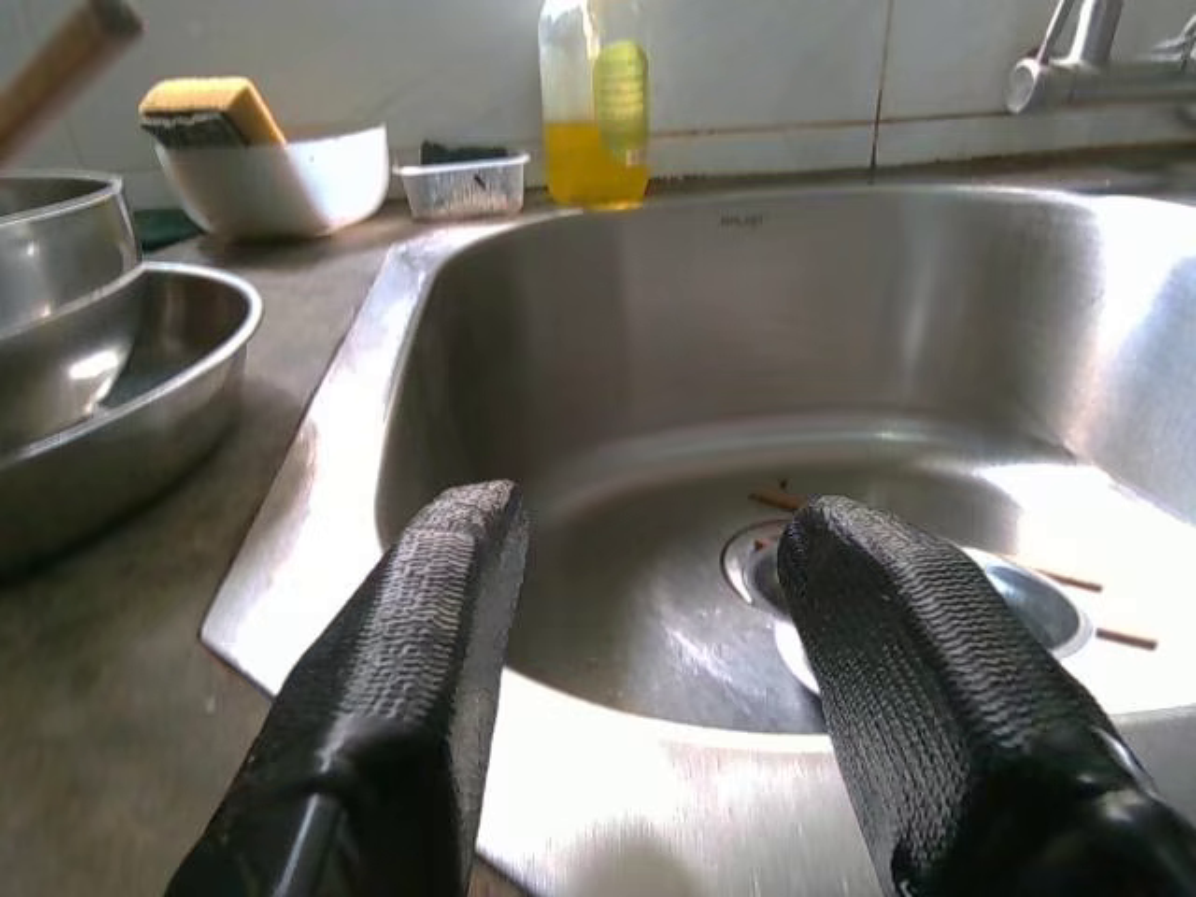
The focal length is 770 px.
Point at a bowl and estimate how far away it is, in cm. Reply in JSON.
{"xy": [305, 187], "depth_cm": 42.2}
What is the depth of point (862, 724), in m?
0.081
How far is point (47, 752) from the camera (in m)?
0.118
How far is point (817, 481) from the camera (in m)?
0.550
